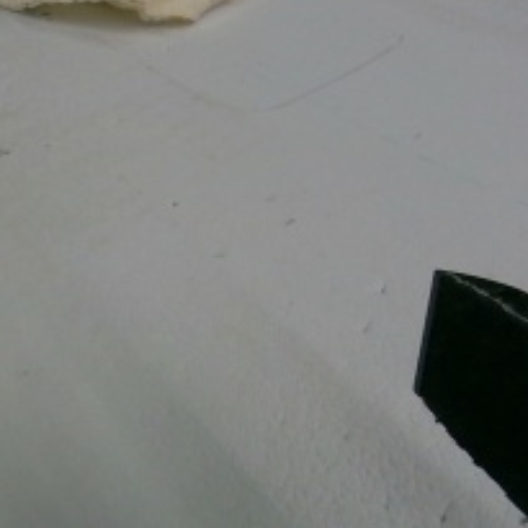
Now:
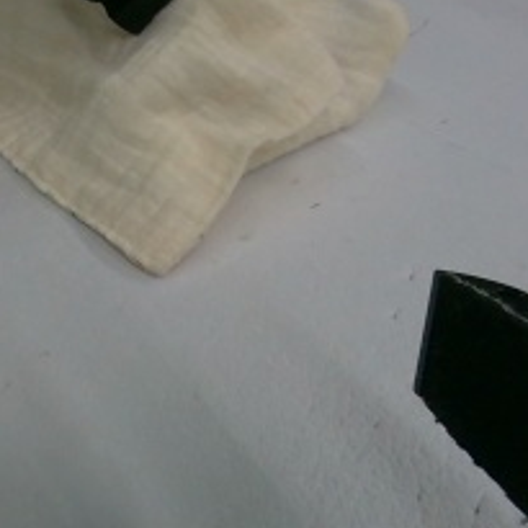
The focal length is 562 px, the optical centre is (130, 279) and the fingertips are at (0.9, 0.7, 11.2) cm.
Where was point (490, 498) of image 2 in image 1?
[459, 505]
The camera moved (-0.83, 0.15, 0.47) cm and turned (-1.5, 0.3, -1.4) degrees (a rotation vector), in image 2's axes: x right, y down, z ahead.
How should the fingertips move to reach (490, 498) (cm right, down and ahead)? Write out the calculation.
Match in image 1: (459, 505)
Lens distortion: small
Corrected for the turn = (459, 505) rotated by (1.5, -0.3, 1.4) degrees = (446, 495)
Parallax in x = 446 - 490 = -44 px
Pixels from centre = 446 - 130 = 316 px
Depth = (focal length * move right - pixels from centre * move ahead) / parallax = (562 * (-0.83) - 316 * 0.47) / (-44) = (-466.46 - 148.52) / (-44) = -614.98 / (-44) = 14.0 cm
Right of the camera = (x - centre x) * depth / focal length = (490 - 130) * 14.0 / 562 = 9.0 cm
Down from the camera = (y - centre y) * depth / focal length = (498 - 279) * 14.0 / 562 = 5.5 cm
From the fingertips = (right, down, depth) - fingertips = (9.0, 5.5, 14.0) - (0.9, 0.7, 11.2) = (8.1, 4.8, 2.8) cm
Is that point where the fingertips would close? no
